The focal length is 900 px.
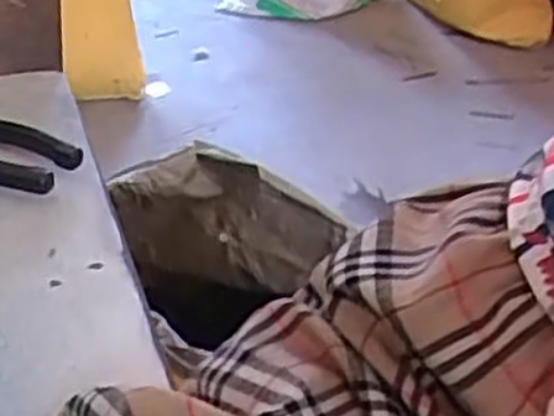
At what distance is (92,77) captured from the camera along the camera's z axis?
6.632 feet

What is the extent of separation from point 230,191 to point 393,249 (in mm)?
585

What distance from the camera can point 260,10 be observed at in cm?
261.4

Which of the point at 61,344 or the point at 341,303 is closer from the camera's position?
the point at 341,303

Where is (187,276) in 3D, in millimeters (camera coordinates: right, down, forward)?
(-95, 72, 953)

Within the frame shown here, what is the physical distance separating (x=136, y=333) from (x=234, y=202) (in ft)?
1.543

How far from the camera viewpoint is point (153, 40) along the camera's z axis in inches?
92.49

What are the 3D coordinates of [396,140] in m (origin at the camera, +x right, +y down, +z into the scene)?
(0.257, -0.149, 2.041)

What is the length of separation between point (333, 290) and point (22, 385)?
0.158 meters

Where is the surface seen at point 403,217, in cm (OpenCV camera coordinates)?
(4.4, 0.3, 33.1)

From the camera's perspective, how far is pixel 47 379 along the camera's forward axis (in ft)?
1.291

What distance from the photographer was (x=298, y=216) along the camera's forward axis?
0.863 meters

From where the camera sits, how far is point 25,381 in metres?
0.391

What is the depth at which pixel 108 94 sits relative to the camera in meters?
2.074

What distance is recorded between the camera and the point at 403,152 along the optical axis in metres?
2.003

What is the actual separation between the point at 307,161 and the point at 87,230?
4.913 ft

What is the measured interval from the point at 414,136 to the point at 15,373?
1.726 meters

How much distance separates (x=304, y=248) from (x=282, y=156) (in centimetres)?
111.0

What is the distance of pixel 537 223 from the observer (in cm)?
28.6
